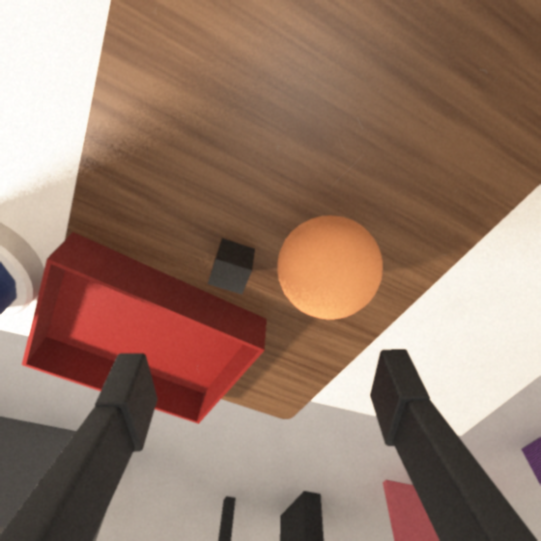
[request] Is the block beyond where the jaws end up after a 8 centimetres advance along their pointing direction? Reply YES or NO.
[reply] YES.
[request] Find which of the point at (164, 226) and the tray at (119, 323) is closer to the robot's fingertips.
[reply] The point at (164, 226).
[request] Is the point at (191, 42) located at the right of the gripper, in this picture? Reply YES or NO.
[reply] NO.
